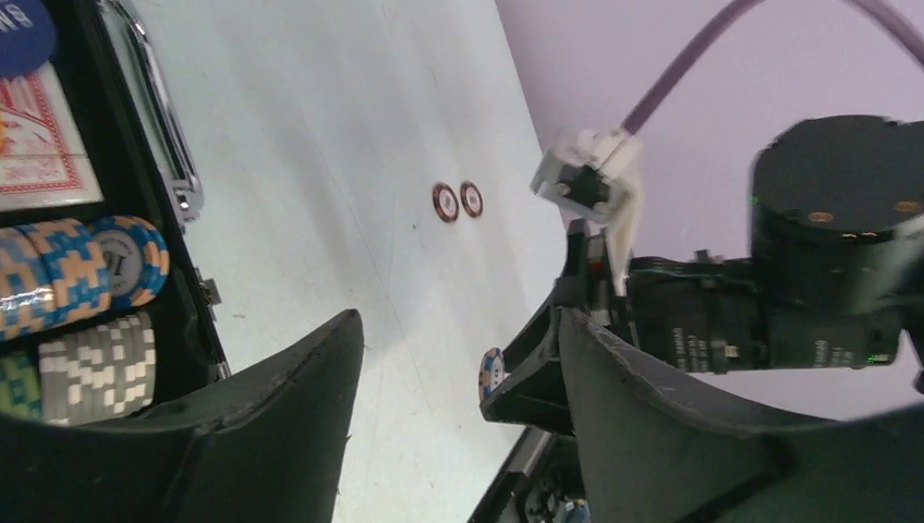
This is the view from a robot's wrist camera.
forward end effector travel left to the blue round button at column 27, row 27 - 11.0 centimeters
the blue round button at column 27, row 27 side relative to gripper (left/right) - left
